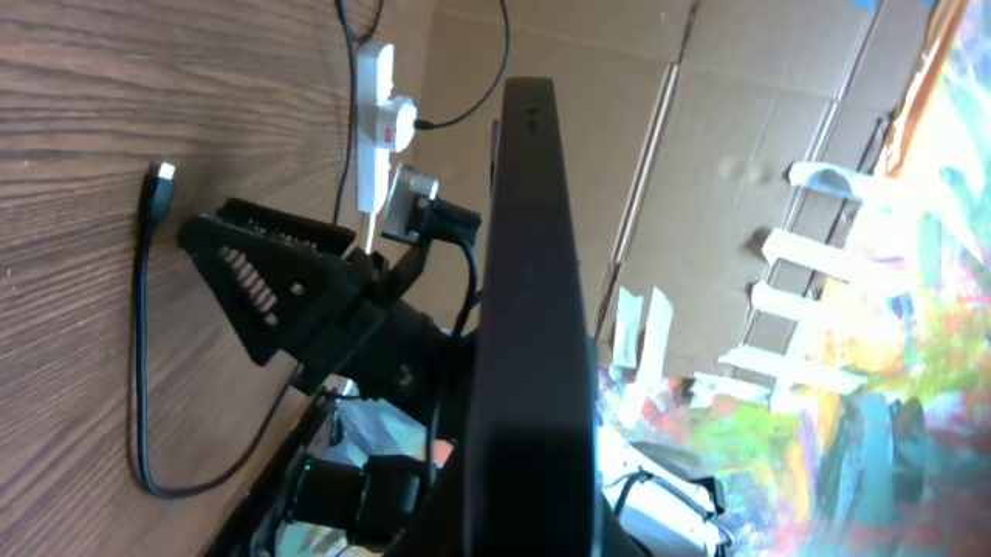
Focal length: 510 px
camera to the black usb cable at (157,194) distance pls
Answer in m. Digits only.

0.250

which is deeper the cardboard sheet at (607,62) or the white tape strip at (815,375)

white tape strip

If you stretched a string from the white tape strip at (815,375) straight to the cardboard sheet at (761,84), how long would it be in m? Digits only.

0.638

